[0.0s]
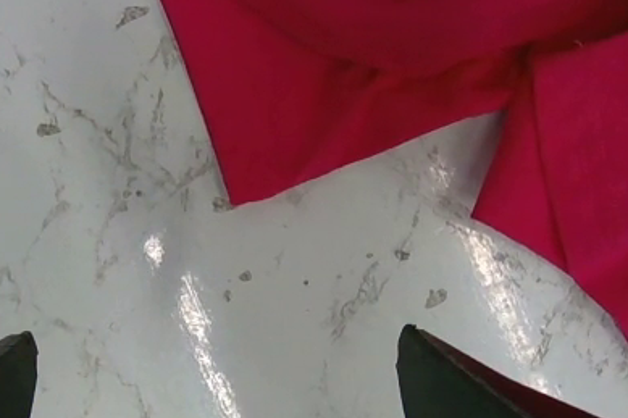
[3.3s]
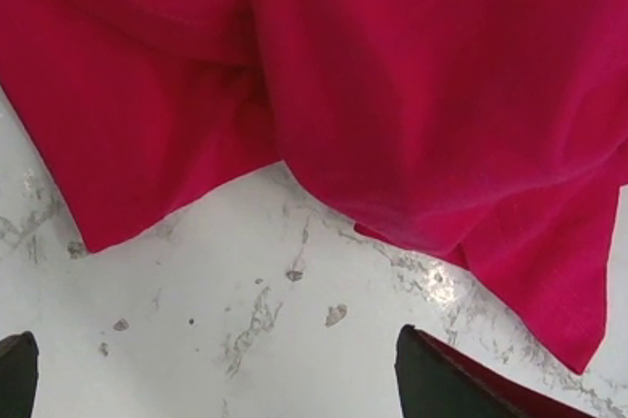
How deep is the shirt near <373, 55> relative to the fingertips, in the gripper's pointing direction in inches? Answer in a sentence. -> The forward distance from the fingertips along the approach axis to the shirt near <373, 55> is 2.9 inches.
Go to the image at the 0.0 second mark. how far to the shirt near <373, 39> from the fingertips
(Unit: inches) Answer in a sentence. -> The separation between the fingertips and the shirt near <373, 39> measures 6.4 inches.
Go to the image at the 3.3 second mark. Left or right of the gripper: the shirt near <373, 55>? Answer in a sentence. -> To grasp the shirt near <373, 55>, the jaws have to slide right.
